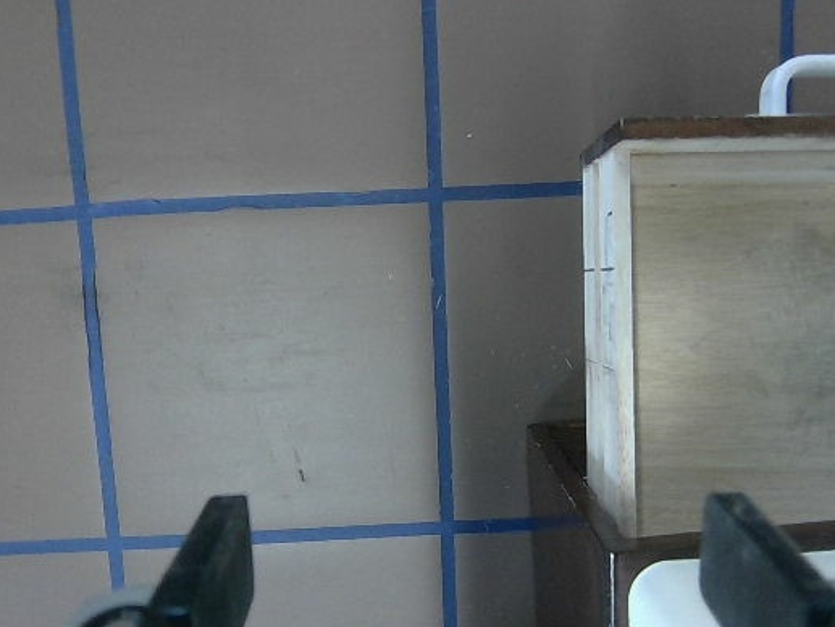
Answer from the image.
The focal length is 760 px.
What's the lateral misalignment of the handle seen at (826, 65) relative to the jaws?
Right: 17.8 cm

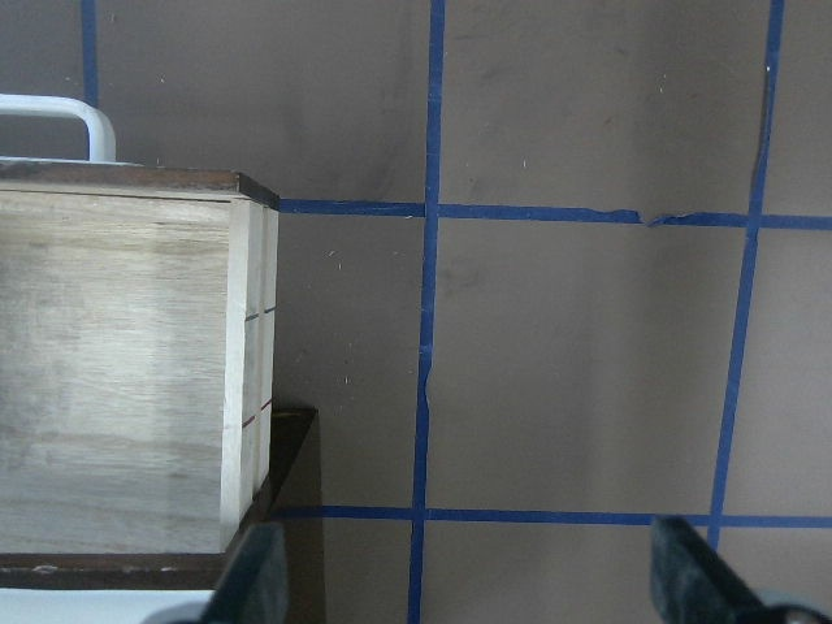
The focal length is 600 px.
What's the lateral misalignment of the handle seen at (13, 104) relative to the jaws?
Left: 20.8 cm

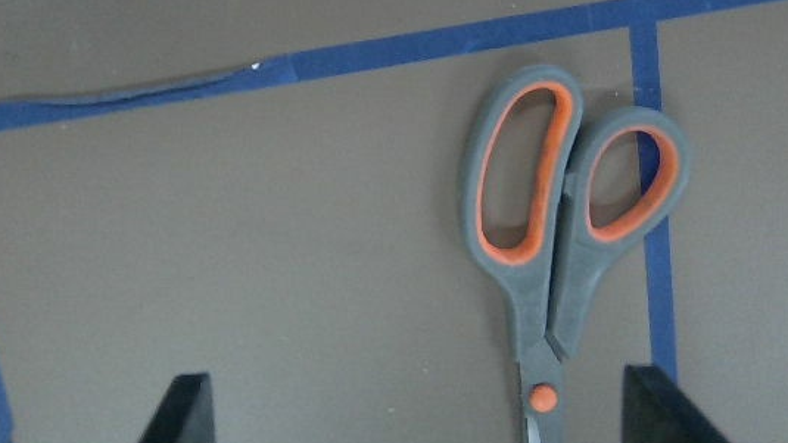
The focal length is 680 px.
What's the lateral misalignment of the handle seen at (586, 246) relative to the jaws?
Right: 6.5 cm

